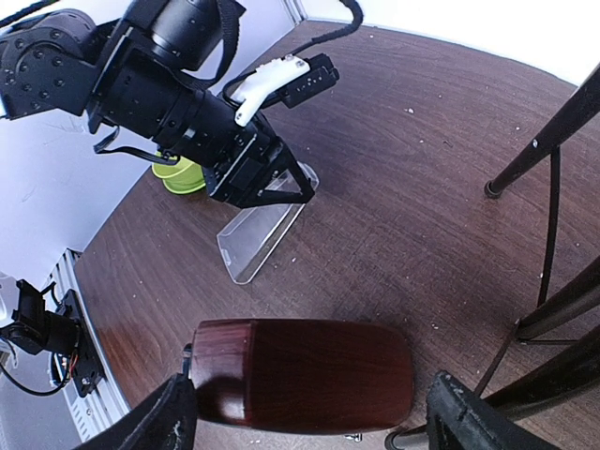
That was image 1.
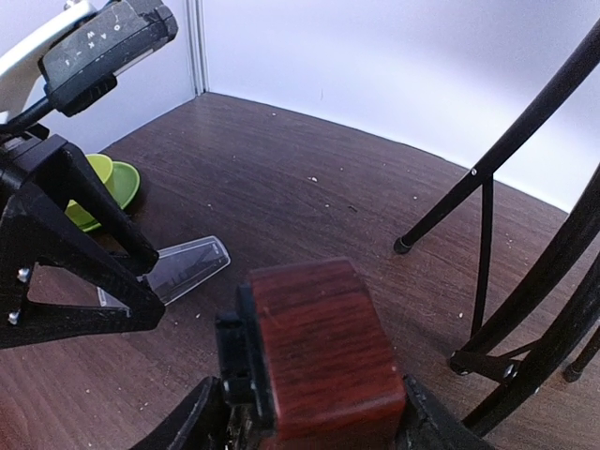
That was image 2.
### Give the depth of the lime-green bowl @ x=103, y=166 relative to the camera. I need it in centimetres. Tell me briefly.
Maybe 35 cm.

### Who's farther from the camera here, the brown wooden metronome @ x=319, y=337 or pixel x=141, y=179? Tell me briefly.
Farther: pixel x=141, y=179

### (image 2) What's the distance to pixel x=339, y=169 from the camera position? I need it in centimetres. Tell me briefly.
About 45 cm from the camera.

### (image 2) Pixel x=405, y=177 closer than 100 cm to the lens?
Yes

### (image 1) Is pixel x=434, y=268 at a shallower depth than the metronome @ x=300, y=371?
No

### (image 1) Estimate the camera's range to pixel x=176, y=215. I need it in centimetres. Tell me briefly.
44 cm.

